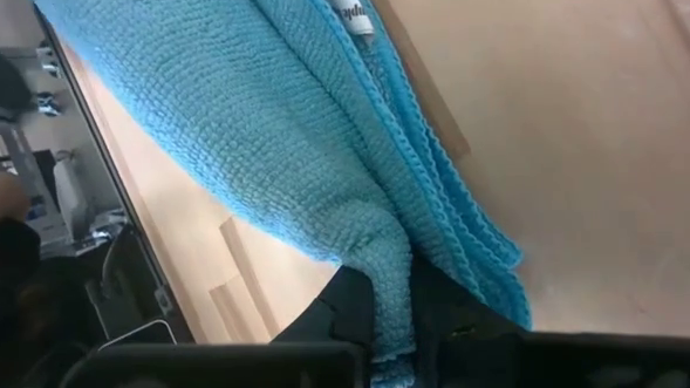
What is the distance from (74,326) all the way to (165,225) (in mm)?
101

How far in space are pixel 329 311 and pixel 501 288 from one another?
45 mm

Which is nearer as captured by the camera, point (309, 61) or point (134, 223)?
point (309, 61)

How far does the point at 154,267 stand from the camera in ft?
0.719

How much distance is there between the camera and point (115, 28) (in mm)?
102

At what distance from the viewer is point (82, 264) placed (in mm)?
243

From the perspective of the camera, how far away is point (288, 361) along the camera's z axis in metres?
0.035

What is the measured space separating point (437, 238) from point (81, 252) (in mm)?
251

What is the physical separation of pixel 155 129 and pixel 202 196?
6.5cm

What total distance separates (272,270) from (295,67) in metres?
0.074

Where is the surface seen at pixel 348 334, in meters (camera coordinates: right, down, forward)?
(0.001, 0.022, 0.060)

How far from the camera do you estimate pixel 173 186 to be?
0.173 m

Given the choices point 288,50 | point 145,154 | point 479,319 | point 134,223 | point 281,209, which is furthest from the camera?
point 134,223

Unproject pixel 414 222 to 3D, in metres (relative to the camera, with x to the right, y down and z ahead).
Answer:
(0.017, 0.007, 0.096)

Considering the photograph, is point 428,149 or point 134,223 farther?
point 134,223

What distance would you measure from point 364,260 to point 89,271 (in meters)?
0.233

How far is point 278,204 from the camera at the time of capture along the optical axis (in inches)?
3.62

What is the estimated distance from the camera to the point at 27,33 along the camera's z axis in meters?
0.236

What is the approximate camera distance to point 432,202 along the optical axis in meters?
0.094

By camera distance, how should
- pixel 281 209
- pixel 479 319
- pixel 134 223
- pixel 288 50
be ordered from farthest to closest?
pixel 134 223 → pixel 288 50 → pixel 281 209 → pixel 479 319

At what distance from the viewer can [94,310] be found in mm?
230

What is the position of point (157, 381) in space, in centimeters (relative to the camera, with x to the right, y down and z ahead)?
(-1.8, 1.8, 3.5)

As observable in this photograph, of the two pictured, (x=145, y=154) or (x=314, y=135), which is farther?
(x=145, y=154)
